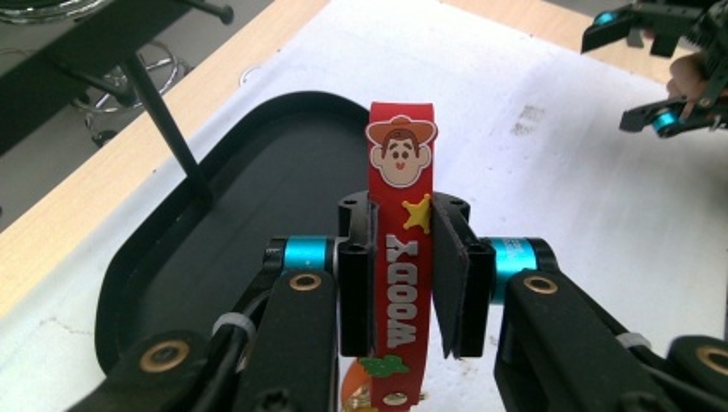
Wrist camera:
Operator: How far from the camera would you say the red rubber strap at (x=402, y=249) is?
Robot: 8.9cm
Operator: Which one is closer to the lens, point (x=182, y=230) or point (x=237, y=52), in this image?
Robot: point (x=182, y=230)
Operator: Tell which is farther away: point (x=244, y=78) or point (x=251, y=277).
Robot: point (x=244, y=78)
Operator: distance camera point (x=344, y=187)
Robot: 35.2cm
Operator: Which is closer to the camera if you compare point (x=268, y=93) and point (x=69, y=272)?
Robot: point (x=69, y=272)
